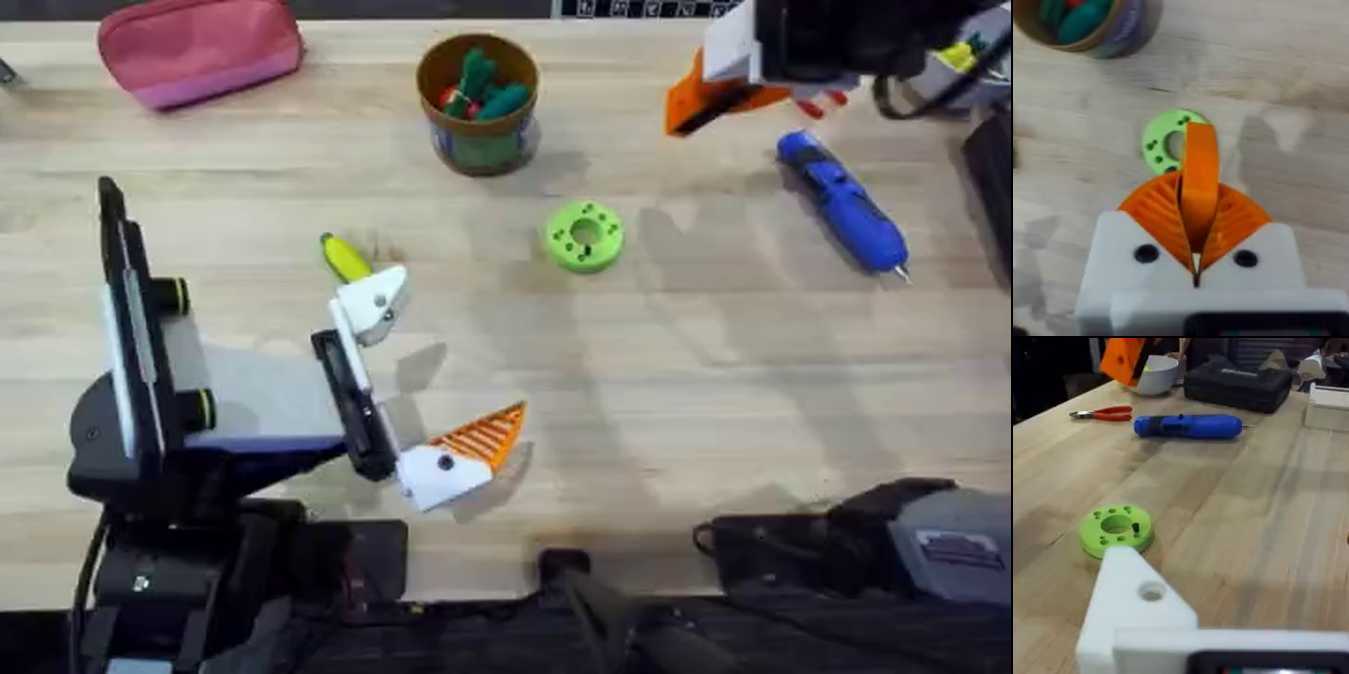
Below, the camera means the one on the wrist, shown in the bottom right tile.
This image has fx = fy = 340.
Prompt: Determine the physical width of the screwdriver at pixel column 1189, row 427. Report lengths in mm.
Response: 43 mm wide.

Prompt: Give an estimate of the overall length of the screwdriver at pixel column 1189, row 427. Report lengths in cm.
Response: Maybe 20.6 cm.

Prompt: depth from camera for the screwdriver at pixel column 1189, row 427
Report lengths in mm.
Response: Maybe 641 mm.

